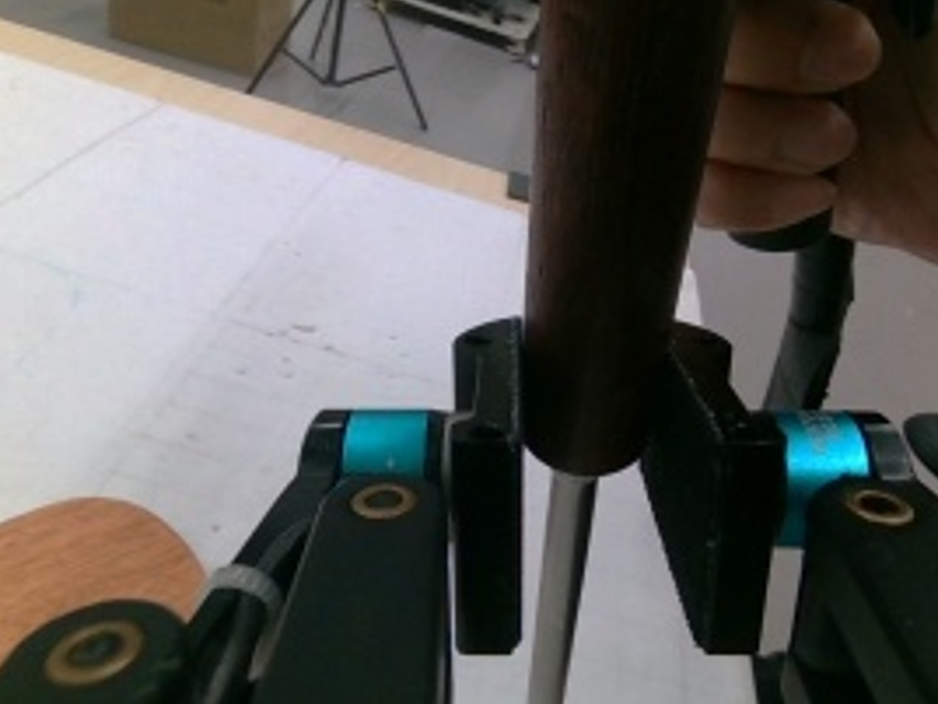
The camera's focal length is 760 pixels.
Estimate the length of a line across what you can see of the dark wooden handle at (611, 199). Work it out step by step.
Actual span ~ 1.7 cm
Endpoints: (534, 196), (692, 204)
Apparent span = sqrt((692 - 534)**2 + (204 - 196)**2) = 158 px
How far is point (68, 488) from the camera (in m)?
0.257
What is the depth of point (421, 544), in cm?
6.5
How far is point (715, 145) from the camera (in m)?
0.161
